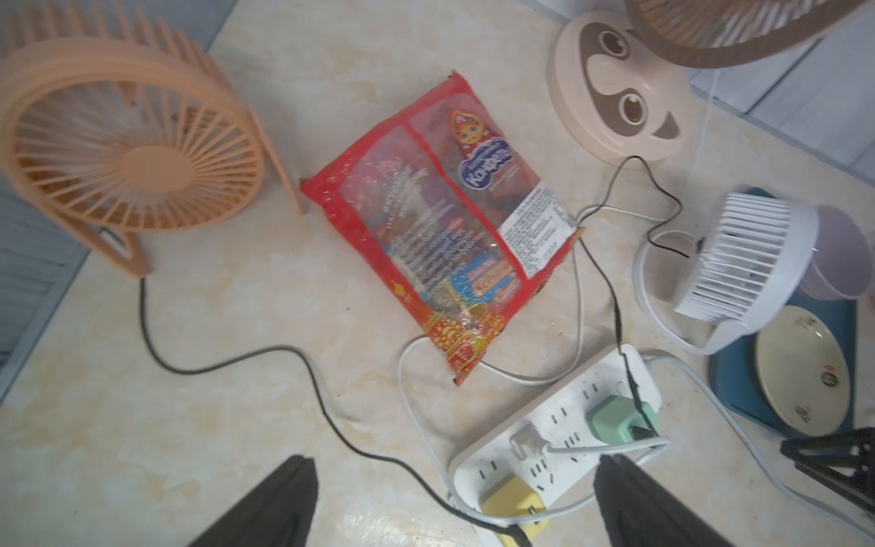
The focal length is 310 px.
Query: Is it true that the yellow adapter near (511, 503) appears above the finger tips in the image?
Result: No.
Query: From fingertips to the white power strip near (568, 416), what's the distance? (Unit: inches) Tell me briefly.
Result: Close to 9.6 in.
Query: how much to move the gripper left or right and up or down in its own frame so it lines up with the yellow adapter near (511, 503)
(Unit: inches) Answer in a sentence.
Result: You'd move 2.1 in right and 6.3 in down.
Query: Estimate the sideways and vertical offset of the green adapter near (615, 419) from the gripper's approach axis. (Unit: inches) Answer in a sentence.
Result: Move the gripper 5.9 in right and 5.2 in down.
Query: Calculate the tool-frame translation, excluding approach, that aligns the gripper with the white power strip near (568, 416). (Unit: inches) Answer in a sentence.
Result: Move 4.8 in right and 6.0 in down.
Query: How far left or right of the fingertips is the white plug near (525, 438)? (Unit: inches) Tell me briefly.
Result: About 2.8 in right, I think.
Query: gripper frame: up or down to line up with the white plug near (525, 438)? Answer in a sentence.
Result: For pointing at the white plug near (525, 438), the required vertical shift in the end effector's frame is down.
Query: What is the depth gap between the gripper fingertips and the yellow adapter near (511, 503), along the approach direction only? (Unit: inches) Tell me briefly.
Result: 3.0 in.
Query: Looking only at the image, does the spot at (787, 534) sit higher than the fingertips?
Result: No.
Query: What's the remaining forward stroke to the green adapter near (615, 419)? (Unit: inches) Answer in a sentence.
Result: I'd say 4.9 in.
